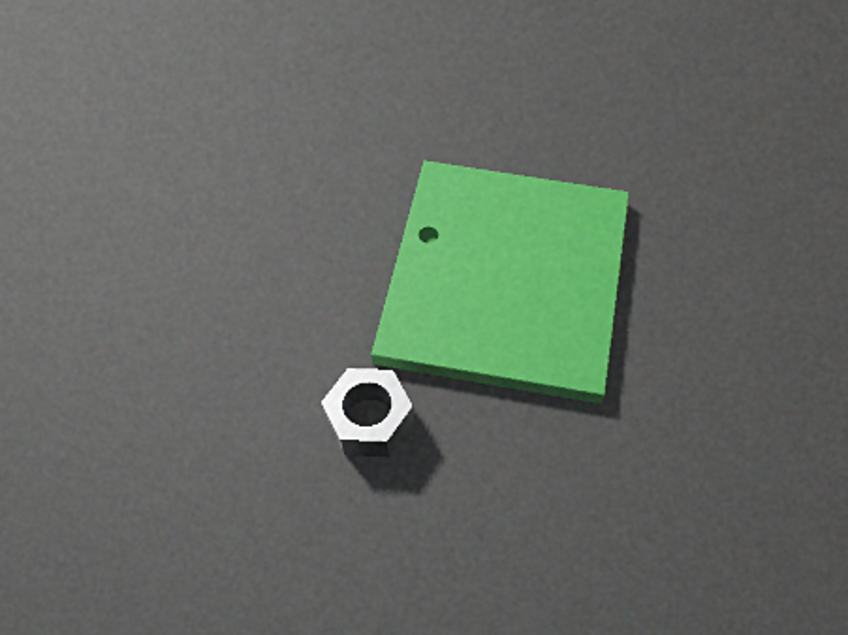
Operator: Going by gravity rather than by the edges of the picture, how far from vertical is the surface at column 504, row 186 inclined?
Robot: 90°
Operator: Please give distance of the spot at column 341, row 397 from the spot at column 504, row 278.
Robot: 11 cm
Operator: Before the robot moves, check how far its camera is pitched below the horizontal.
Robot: 58°
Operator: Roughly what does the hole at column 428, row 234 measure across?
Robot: 1 cm
